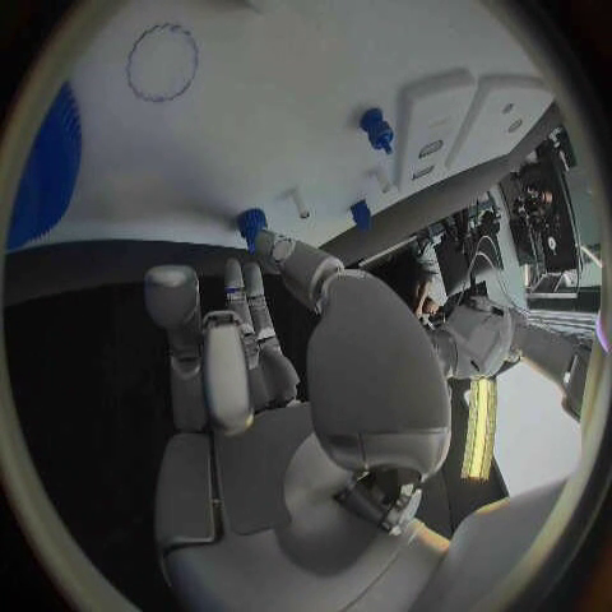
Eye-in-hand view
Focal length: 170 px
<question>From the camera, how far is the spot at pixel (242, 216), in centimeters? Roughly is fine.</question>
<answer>approximately 12 centimeters</answer>
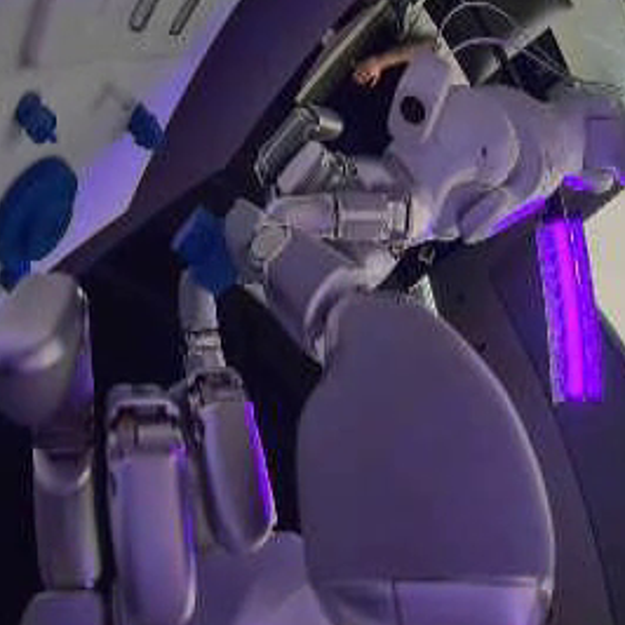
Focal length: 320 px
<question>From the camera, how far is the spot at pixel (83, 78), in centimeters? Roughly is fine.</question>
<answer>approximately 12 centimeters</answer>
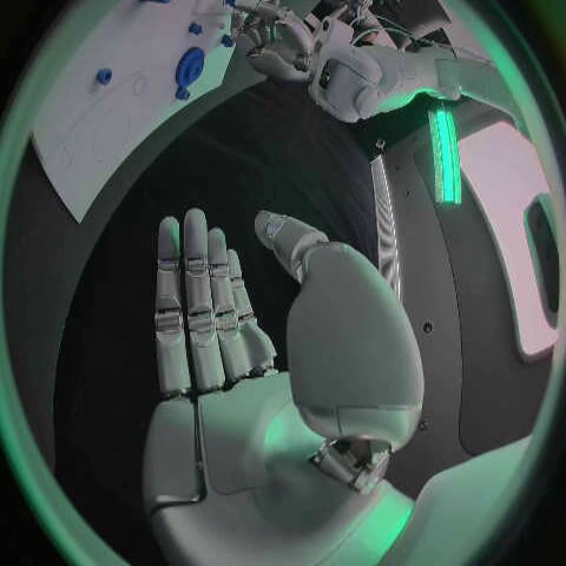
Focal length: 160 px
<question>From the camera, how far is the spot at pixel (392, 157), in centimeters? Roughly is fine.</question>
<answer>approximately 201 centimeters</answer>
